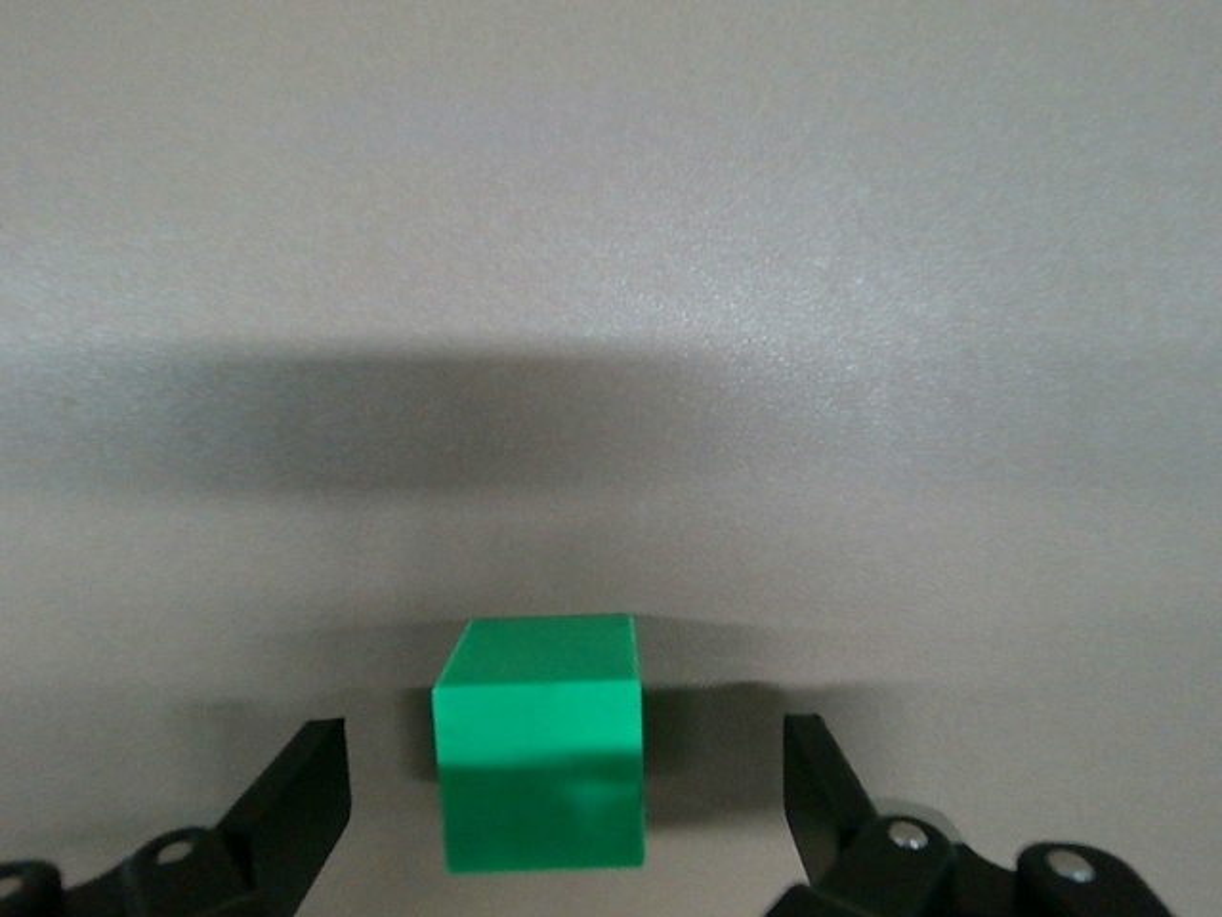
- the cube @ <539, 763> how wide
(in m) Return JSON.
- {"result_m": 0.035}
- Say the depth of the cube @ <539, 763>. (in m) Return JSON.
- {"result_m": 0.123}
